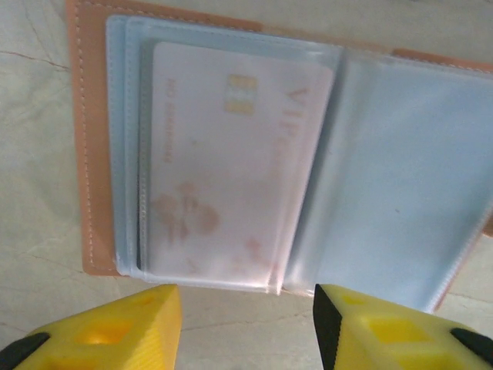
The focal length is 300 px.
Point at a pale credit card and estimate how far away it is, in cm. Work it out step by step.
Location: (239, 117)
Endpoints: (151, 158), (307, 179)
Apparent size = sqrt((307 - 151)^2 + (179 - 158)^2) = 157 px
True size: about 5.4 cm
Distance from the camera = focal length * true size / apparent size = 300 * 5.4 / 157 = 10.3 cm
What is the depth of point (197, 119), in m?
0.096
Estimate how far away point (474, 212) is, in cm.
10.6
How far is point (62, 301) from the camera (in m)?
0.141
